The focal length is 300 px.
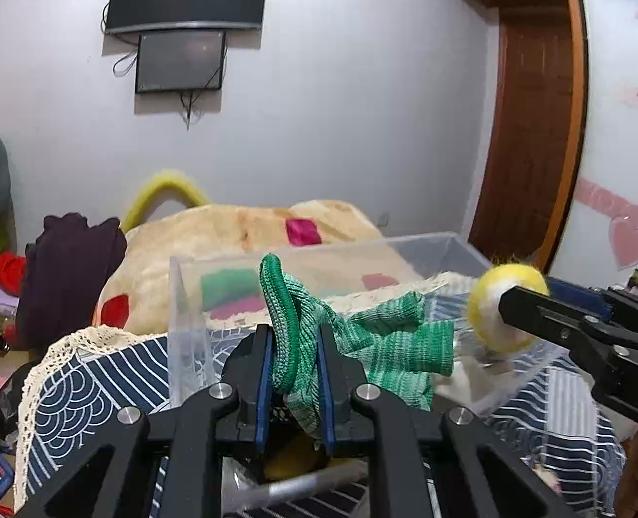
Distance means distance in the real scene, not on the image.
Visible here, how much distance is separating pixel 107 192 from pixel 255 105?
84.1 cm

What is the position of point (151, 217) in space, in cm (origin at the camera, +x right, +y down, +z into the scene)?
(-82.3, -20.5, 132.8)

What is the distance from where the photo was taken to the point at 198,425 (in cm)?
6.1

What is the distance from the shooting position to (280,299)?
4.47 inches

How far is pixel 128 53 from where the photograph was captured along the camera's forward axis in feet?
3.03

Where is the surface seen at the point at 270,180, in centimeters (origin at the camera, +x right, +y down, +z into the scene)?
(-24.9, -40.7, 151.8)

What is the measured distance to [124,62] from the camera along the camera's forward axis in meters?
0.94

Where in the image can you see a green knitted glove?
[345, 342]

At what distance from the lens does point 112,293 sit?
482 millimetres

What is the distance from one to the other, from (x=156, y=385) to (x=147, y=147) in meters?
1.35

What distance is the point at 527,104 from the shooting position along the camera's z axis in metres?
1.49

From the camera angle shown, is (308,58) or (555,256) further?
(308,58)

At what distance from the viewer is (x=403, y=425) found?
0.210 ft

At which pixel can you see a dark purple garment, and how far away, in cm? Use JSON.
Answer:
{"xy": [68, 264], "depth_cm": 48.6}

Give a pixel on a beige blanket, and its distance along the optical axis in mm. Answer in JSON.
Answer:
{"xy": [246, 230], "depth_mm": 693}

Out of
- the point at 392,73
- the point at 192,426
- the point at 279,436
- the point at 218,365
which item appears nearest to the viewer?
the point at 192,426

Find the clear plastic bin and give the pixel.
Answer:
(187, 313)

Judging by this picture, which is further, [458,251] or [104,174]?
[104,174]

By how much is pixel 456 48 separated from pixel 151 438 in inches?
90.47

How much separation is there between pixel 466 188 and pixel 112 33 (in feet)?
8.06

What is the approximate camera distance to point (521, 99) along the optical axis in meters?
1.53
